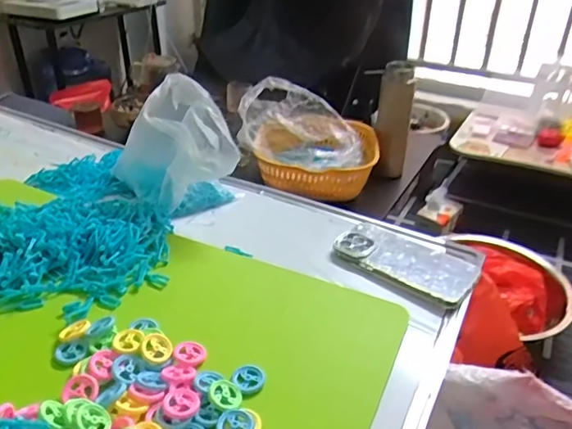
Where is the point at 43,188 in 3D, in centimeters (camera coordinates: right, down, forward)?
(-33.1, -3.5, 70.8)

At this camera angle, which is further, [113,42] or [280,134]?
[113,42]

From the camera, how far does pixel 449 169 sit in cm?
171.1

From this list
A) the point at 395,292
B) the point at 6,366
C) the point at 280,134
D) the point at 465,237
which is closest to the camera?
the point at 6,366

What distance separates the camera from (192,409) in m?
0.42

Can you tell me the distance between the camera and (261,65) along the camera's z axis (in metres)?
1.81

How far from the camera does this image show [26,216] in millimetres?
622

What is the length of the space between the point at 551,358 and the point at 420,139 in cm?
73.0

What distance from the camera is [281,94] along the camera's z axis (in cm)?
99.7

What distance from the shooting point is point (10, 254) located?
0.56 meters

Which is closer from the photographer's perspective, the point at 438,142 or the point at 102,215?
the point at 102,215

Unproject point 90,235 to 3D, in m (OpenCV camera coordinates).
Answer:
(-0.221, 0.024, 0.588)

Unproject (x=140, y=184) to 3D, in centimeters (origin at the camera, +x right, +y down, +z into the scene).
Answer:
(-19.7, -4.0, 70.3)

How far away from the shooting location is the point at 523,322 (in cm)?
116.1

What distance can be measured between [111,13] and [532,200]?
145.1 cm

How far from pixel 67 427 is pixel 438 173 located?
1.50 meters

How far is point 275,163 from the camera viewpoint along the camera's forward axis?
85.3 cm

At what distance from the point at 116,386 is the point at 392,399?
0.785 ft

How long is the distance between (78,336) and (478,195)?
4.763ft

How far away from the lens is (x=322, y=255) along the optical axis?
24.51 inches

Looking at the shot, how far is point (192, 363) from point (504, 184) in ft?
4.69

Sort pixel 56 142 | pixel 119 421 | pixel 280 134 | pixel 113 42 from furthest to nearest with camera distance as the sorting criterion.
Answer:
pixel 113 42 → pixel 280 134 → pixel 56 142 → pixel 119 421

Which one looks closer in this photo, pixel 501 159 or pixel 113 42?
pixel 501 159
